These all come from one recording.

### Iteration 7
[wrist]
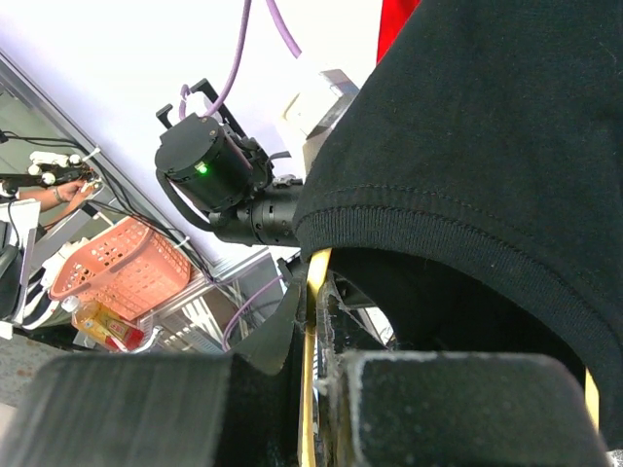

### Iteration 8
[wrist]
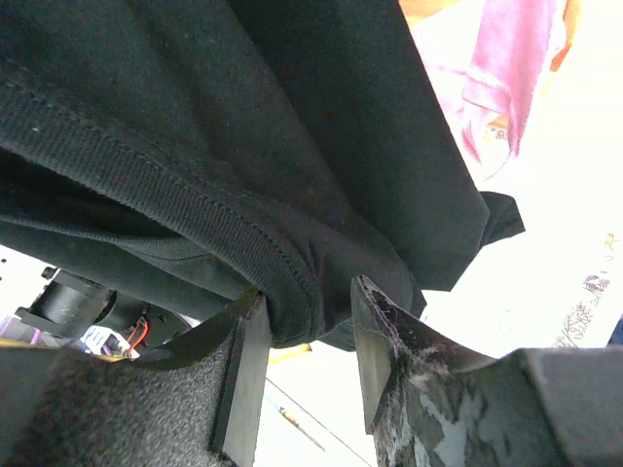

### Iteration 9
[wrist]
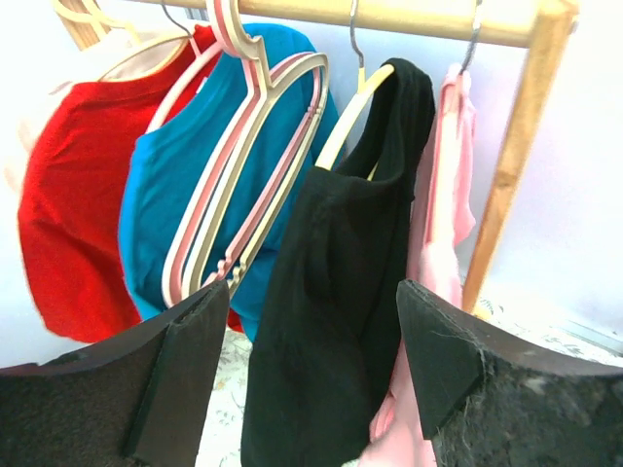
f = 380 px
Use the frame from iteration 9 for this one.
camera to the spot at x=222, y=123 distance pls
434 millimetres

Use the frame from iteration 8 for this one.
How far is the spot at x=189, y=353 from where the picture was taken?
76 millimetres

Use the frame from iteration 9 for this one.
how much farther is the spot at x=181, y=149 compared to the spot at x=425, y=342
296 millimetres

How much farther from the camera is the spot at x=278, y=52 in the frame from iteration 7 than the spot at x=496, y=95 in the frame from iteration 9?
206 millimetres

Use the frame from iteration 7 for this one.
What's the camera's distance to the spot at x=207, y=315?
1002 millimetres

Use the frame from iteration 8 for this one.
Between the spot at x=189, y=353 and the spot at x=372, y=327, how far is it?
48 millimetres

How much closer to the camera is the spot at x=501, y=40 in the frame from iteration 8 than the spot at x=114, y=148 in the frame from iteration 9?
196 millimetres

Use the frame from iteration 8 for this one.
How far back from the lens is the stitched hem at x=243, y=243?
111 millimetres

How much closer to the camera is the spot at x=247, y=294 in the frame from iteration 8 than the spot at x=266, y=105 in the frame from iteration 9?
265 millimetres

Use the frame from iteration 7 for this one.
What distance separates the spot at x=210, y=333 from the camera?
1054 millimetres

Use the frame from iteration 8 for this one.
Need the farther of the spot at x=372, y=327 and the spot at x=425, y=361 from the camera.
The spot at x=372, y=327

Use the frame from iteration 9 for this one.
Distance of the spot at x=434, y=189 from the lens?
249 millimetres

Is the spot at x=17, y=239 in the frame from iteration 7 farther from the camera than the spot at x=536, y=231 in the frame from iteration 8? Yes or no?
Yes

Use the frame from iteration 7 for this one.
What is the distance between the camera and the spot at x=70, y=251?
1023 millimetres

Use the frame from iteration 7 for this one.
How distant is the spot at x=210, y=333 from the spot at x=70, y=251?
439 millimetres

